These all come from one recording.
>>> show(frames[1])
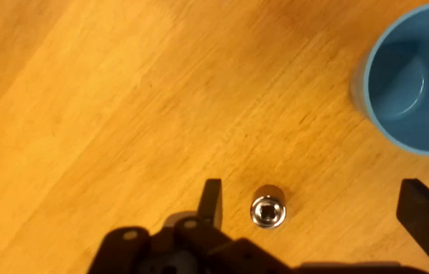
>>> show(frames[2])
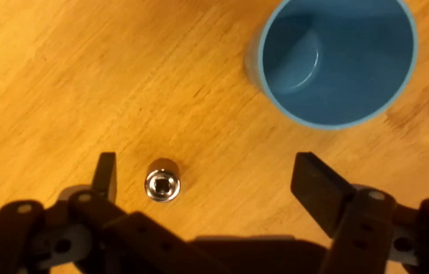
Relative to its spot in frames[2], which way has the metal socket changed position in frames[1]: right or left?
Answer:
Right
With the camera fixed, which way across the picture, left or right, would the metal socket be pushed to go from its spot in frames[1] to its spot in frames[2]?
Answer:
Left
